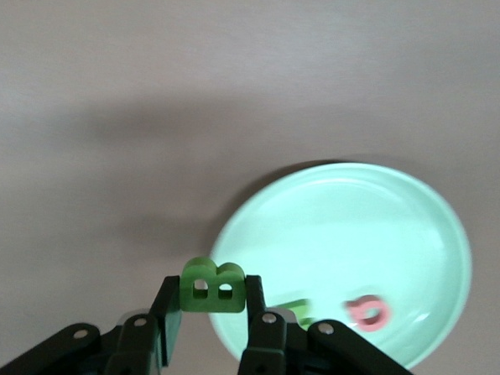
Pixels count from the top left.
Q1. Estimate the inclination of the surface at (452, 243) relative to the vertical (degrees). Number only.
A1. 30

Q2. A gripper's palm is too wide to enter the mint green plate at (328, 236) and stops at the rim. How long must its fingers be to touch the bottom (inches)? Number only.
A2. 1.0

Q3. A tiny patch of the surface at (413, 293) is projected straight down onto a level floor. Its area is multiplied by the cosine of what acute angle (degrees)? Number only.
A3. 16

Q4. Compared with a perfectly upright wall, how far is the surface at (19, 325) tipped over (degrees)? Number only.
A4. 90

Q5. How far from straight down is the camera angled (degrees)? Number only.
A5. 17

